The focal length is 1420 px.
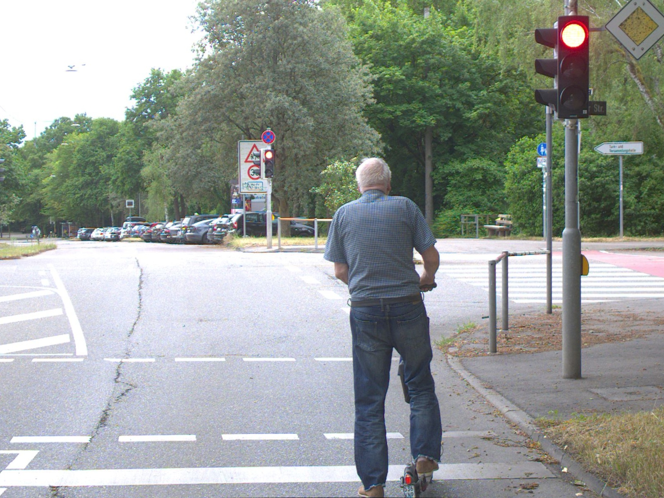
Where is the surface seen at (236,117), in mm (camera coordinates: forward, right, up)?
(52896, -3555, 4856)

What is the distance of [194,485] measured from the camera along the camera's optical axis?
8093 mm

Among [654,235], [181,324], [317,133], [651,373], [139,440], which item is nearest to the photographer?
[139,440]

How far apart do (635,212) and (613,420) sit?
112 ft

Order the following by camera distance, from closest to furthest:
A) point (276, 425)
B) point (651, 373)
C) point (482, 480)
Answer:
point (482, 480) < point (276, 425) < point (651, 373)

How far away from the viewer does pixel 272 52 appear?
51532mm

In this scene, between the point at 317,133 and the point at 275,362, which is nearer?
the point at 275,362

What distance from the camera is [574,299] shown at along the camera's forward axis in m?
22.8

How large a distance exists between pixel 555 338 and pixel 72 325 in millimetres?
6027

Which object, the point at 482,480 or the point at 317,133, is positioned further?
the point at 317,133

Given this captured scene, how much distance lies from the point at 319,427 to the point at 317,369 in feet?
10.9

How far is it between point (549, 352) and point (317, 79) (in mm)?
36911

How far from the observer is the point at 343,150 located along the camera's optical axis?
52008 mm

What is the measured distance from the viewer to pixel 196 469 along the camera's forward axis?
27.8 feet

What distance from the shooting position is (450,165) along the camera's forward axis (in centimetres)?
6166

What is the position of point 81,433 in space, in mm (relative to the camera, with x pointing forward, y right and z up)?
(9834, -1728, -1265)

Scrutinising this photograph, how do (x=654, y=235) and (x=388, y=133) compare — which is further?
(x=388, y=133)

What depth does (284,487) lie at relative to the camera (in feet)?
26.3

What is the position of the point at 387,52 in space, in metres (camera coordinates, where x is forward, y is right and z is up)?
(61.43, 2.42, 8.41)

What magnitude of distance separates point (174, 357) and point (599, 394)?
195 inches

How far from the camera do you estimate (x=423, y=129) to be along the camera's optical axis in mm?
61037

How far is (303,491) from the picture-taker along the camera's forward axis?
7842 mm

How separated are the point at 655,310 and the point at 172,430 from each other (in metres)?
12.0
